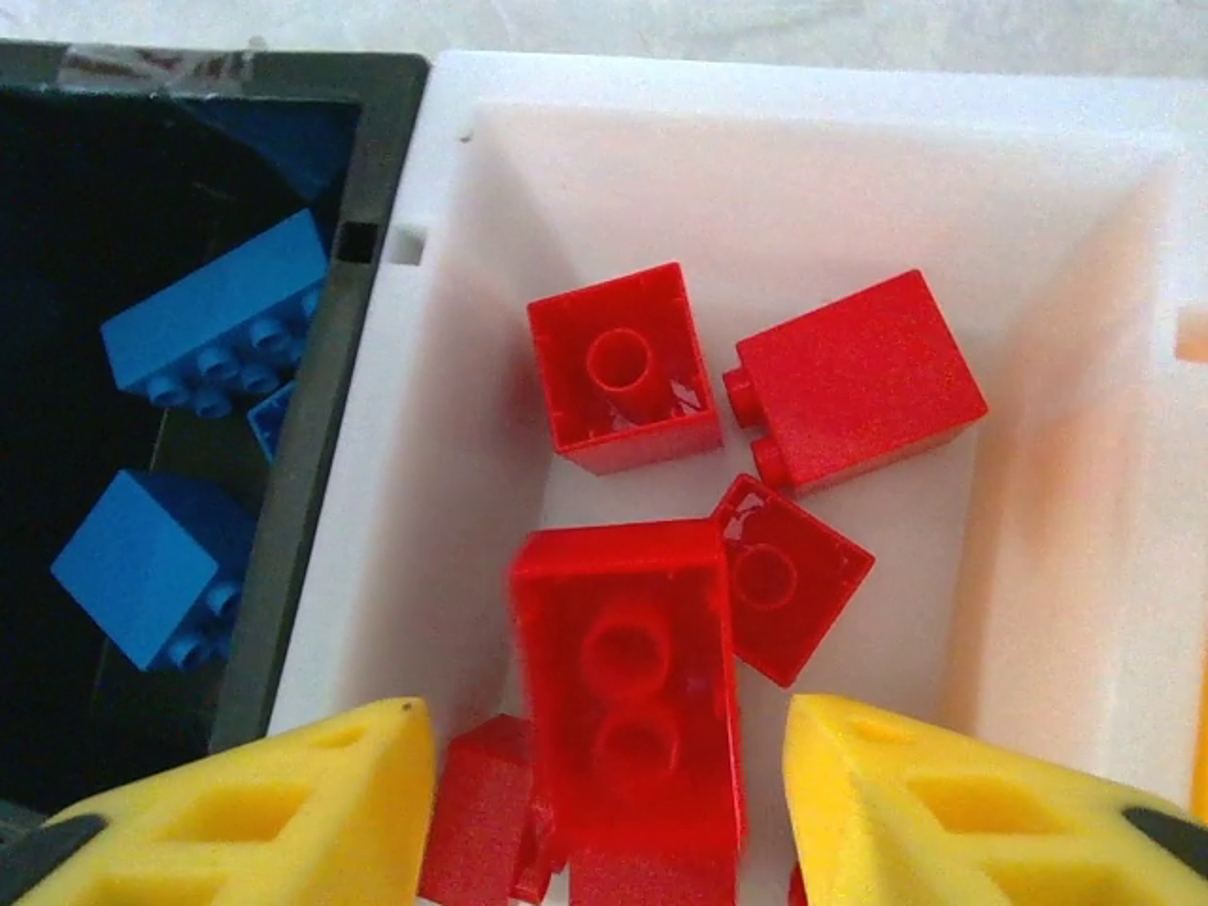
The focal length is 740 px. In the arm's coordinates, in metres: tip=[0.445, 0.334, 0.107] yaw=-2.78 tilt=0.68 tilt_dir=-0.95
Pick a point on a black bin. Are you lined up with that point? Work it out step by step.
Black bin: at (312, 510)
Going straight down, the gripper lands at: (641, 706)
Offset right in the image ≈ -0.049 m
Offset up in the image ≈ 0.031 m
Image right, in the arm's axes = (cos(yaw), sin(yaw)) = (cos(-2.78), sin(-2.78)) = (-0.935, -0.354)
Image up, in the arm's axes = (-sin(yaw), cos(yaw)) = (0.354, -0.935)
Move = offset right × image right + offset up × image up = -0.049 × (-0.935, -0.354) + 0.031 × (0.354, -0.935) = (0.057, -0.012) m
Goal = tip + move = (0.445, 0.334) + (0.057, -0.012) = (0.502, 0.322) m
Length of the move = √(0.057² + (-0.012)²) = 0.058 m
Lined up (within 0.02 m)? 0.058 ≥ 0.02, so no
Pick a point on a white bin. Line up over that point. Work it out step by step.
White bin: at (793, 170)
Going straight down, the gripper lands at: (641, 706)
Offset right in the image ≈ 0.029 m
Offset up in the image ≈ 0.084 m
Image right, in the arm's axes = (cos(yaw), sin(yaw)) = (cos(-2.78), sin(-2.78)) = (-0.935, -0.354)
Image up, in the arm's axes = (-sin(yaw), cos(yaw)) = (0.354, -0.935)
Move = offset right × image right + offset up × image up = 0.029 × (-0.935, -0.354) + 0.084 × (0.354, -0.935) = (0.003, -0.089) m
Goal = tip + move = (0.445, 0.334) + (0.003, -0.089) = (0.448, 0.245) m
Length of the move = √(0.003² + (-0.089)²) = 0.089 m
Lined up already (within 0.02 m)? 0.089 ≥ 0.02, so no
